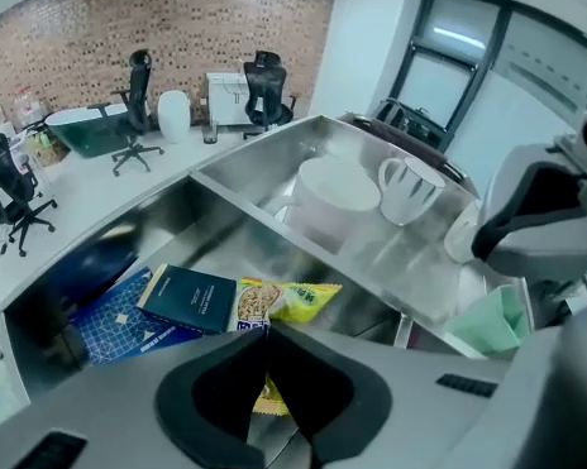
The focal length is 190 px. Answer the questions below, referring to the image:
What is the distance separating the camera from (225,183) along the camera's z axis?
8.97 inches

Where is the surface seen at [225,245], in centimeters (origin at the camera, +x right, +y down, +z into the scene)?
(-7.6, 1.3, 20.8)

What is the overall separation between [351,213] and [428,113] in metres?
2.755

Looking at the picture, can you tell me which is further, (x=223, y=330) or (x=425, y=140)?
(x=425, y=140)

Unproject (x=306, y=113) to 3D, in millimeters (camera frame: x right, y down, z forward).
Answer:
(314, -2369, 3388)

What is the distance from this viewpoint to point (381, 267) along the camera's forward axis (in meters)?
0.254

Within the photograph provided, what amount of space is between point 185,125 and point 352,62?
2.516m

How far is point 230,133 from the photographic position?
96.57 inches

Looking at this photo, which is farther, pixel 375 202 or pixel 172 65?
pixel 172 65

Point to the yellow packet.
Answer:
(294, 302)

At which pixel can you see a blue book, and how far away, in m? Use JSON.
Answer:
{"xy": [189, 297], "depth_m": 0.147}

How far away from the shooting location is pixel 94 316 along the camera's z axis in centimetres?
11.2

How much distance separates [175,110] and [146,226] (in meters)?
2.645

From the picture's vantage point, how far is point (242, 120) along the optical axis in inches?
94.76

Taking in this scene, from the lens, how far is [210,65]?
1.972m

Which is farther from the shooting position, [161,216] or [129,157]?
[129,157]

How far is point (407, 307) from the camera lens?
0.127 m

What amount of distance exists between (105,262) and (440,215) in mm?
544

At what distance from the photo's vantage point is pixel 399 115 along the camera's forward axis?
5.307ft
